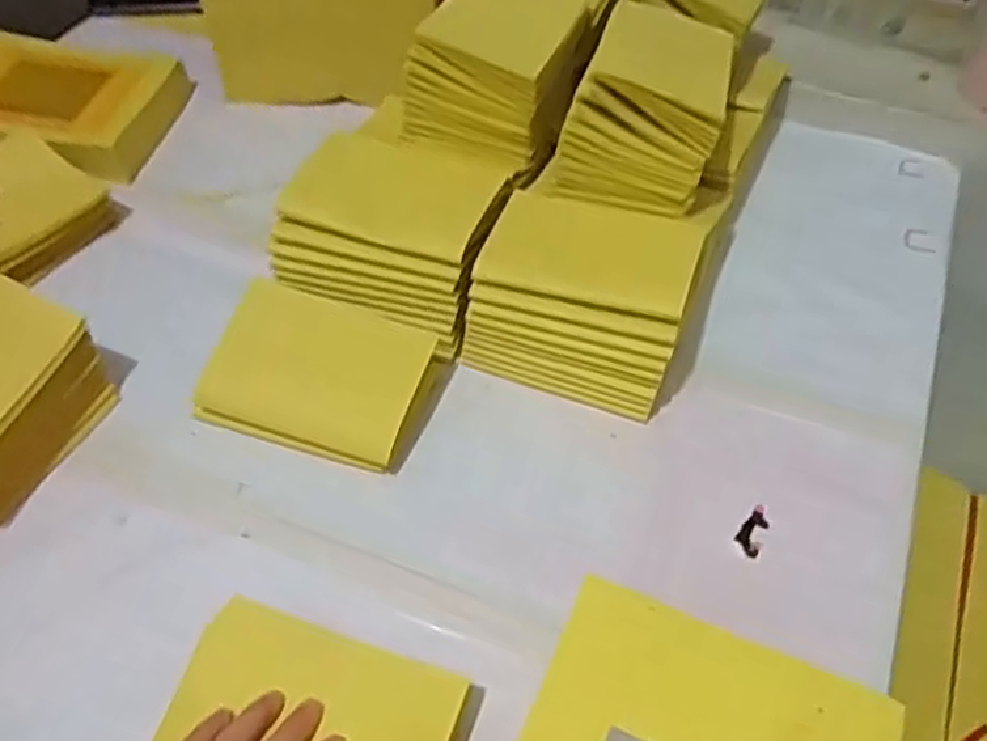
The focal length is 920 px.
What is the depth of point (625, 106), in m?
0.738
